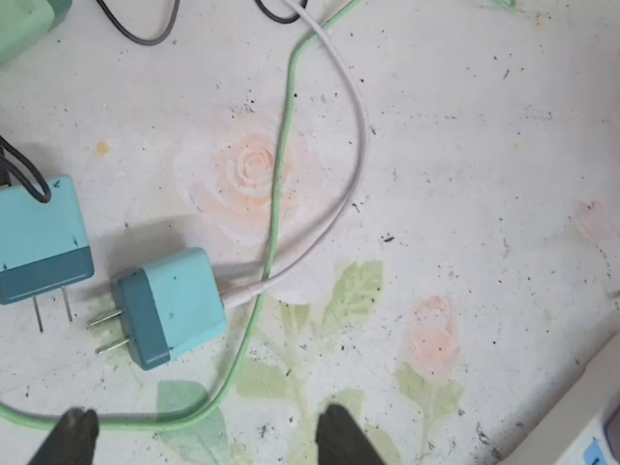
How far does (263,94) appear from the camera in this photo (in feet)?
0.927

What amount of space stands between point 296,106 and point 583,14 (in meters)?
0.295

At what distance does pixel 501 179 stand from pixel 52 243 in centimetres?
30.8

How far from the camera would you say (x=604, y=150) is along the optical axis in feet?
1.468

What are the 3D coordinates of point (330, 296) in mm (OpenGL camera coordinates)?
(8, -32, -302)

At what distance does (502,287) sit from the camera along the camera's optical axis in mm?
377

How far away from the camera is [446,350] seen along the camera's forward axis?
1.140 feet

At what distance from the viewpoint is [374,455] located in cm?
8.8

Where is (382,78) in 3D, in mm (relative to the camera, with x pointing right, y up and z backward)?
(45, 96, -331)

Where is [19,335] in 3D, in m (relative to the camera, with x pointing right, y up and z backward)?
(-0.133, -0.044, -0.211)

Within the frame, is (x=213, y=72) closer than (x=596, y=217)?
Yes

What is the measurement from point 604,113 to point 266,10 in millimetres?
310

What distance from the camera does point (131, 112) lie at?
0.240m

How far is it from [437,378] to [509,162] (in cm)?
15.3

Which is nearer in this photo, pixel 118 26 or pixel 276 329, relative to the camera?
pixel 118 26

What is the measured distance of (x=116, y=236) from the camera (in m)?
0.236

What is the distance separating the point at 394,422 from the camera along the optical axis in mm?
323

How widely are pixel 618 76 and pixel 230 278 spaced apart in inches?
15.23

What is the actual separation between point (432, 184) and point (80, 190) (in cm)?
22.6

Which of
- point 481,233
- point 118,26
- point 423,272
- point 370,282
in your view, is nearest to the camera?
point 118,26

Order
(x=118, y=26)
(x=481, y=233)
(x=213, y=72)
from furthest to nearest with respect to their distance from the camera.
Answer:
(x=481, y=233) → (x=213, y=72) → (x=118, y=26)

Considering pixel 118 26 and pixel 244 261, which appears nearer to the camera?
pixel 118 26

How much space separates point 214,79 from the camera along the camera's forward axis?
10.48 inches
